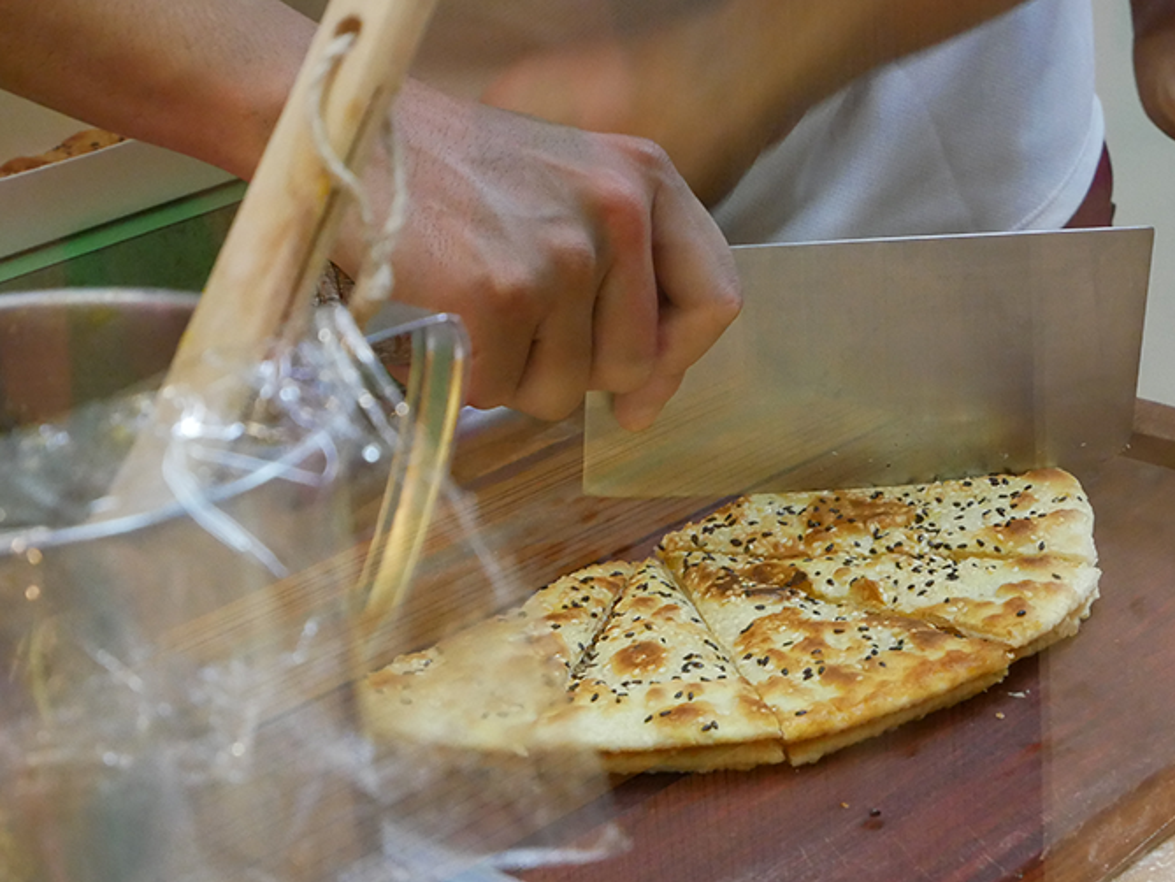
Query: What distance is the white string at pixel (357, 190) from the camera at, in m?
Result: The camera is 0.684 meters from the white string at pixel (357, 190).
